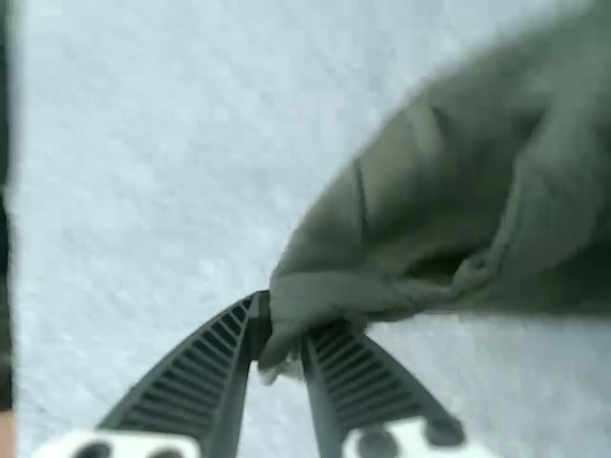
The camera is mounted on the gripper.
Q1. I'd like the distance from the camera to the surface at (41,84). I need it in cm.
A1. About 44.3 centimetres.

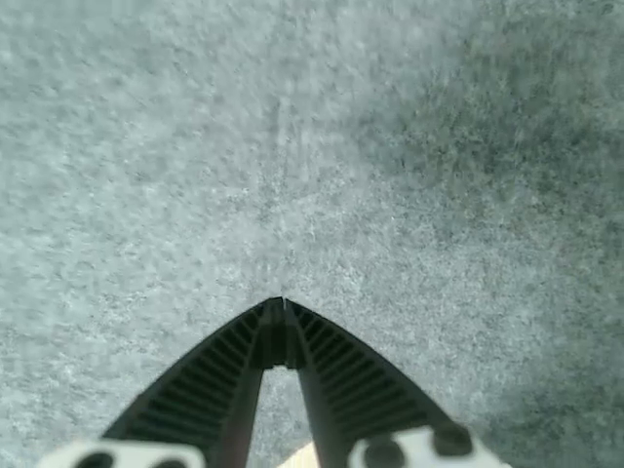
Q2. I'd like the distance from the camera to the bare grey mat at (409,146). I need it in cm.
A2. About 20.2 centimetres.

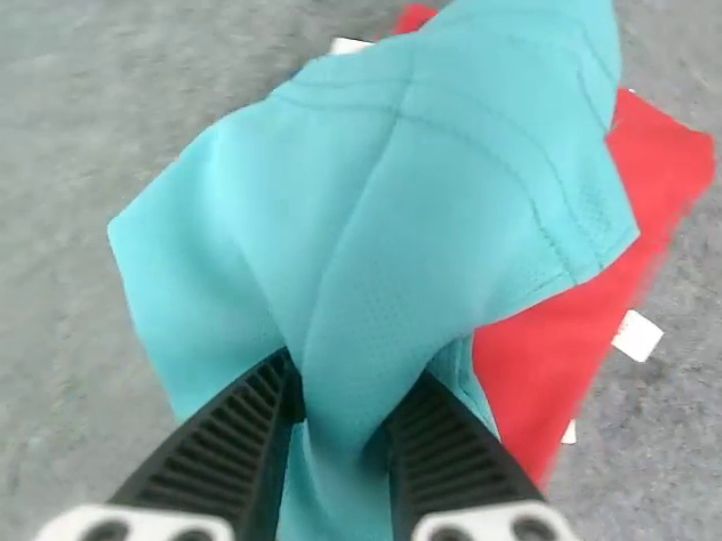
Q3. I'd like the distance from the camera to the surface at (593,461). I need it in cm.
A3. About 23.5 centimetres.

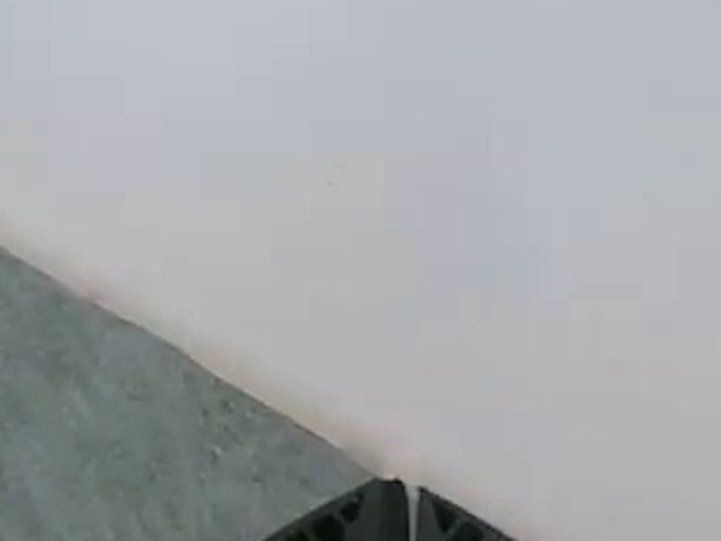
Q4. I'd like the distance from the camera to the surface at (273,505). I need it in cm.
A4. About 50.2 centimetres.

